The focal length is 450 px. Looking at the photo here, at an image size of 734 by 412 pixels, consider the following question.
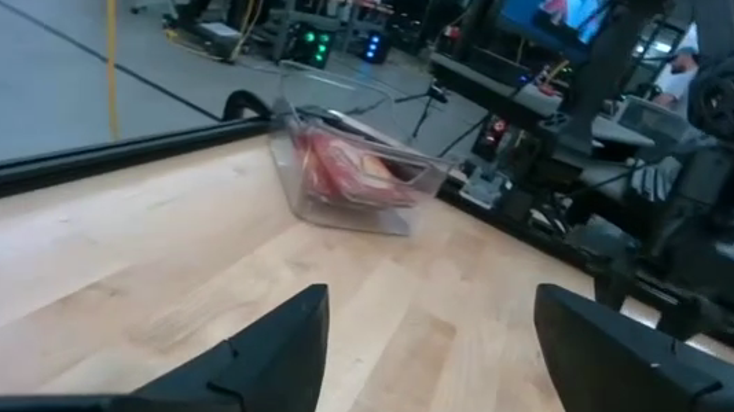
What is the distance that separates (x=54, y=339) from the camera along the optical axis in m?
0.257

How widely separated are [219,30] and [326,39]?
1146mm

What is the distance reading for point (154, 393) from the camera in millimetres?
57

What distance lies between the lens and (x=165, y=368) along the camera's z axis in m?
0.264

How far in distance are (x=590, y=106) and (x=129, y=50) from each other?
12.509ft

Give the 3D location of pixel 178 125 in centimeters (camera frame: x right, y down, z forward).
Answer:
(-110.2, -46.8, 267.6)

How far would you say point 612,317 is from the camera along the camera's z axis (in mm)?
81

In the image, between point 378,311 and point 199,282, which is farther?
point 378,311

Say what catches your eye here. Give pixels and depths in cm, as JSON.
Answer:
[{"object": "container", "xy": [358, 176], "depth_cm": 50.8}]

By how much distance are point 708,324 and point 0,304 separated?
0.521 m

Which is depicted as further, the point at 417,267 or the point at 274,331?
the point at 417,267

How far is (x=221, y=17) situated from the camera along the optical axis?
4.728m

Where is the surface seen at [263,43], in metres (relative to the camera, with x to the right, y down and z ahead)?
(-1.105, -1.741, 4.887)

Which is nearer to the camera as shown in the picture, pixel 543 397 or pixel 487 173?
pixel 543 397

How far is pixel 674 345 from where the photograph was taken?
70 mm

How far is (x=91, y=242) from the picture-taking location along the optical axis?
33.5cm

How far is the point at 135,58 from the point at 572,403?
13.043 feet

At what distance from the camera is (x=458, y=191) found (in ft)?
2.183
